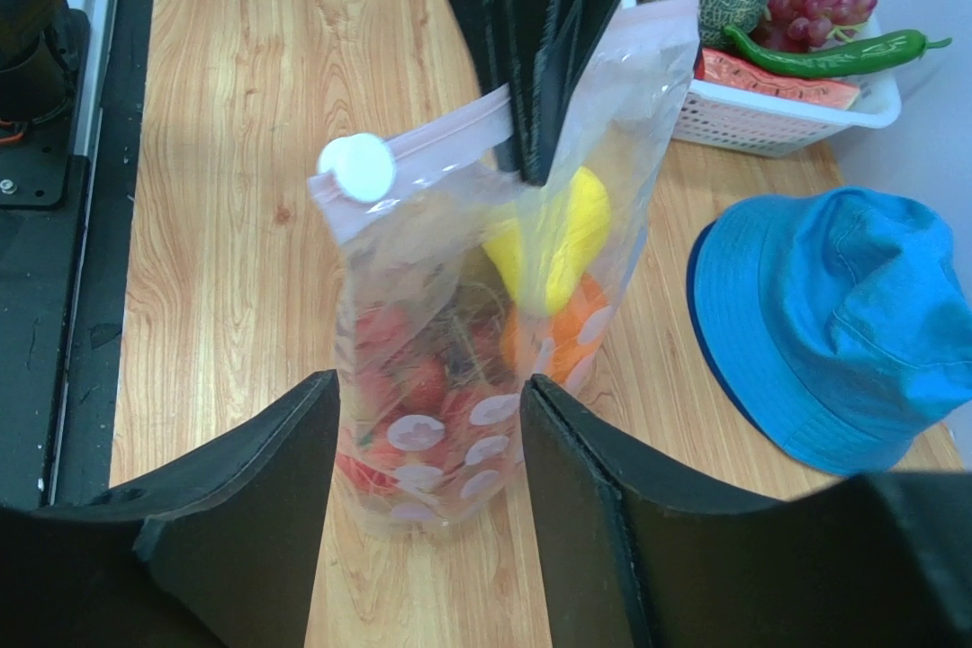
Identify the one nearer the gripper fingertips: the yellow fruit located at (553, 239) or the bag located at (454, 338). Answer: the bag
